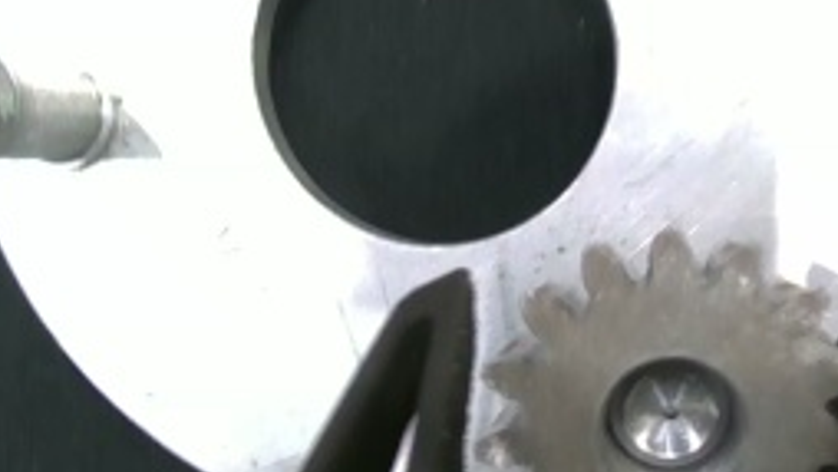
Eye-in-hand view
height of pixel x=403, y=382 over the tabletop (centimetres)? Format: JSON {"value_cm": 6.0}
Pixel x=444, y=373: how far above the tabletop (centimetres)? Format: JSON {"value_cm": 6.1}
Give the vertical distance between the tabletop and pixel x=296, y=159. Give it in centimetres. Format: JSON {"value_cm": 0.0}
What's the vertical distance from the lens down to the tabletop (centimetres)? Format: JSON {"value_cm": 15.9}
